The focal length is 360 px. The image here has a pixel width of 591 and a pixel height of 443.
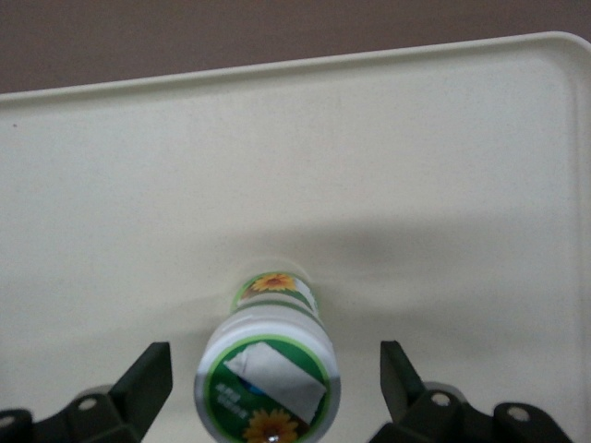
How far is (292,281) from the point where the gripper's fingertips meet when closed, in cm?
4.8

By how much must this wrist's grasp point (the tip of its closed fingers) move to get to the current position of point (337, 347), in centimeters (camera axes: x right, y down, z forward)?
(3.3, 2.3, 6.0)

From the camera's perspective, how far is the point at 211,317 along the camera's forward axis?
0.692 feet

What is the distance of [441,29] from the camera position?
0.658ft

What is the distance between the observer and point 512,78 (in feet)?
0.665

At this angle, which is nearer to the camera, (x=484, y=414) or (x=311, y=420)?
(x=484, y=414)

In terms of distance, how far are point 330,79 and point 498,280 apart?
15.6 centimetres

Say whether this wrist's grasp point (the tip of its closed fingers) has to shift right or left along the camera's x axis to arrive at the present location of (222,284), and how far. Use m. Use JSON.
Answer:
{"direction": "left", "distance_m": 0.036}

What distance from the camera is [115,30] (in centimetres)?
19.5

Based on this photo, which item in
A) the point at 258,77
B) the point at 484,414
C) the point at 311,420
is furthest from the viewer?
the point at 258,77

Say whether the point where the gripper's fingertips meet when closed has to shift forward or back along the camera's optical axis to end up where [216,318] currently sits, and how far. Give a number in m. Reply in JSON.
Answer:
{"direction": "forward", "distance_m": 0.056}

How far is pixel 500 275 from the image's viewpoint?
21.4cm

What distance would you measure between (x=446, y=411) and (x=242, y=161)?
157 mm

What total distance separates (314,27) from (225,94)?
6.3cm

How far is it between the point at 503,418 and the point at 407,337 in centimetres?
13.1

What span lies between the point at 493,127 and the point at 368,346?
149 mm

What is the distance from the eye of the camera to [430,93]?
0.664 feet

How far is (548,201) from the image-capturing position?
0.690 ft

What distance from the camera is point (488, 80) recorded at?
0.202 m

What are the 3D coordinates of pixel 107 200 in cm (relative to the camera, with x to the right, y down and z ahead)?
(-11.0, -1.2, 20.3)

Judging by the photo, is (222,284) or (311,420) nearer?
(311,420)

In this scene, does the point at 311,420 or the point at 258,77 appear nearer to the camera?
the point at 311,420

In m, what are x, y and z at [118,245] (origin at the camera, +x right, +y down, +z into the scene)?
(-0.105, 0.013, 0.205)

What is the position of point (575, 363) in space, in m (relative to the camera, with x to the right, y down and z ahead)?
(0.172, 0.088, 0.220)

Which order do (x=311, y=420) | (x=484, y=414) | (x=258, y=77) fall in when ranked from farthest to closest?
(x=258, y=77) → (x=311, y=420) → (x=484, y=414)

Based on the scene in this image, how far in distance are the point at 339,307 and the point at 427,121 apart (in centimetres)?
12.0

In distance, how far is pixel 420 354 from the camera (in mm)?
217
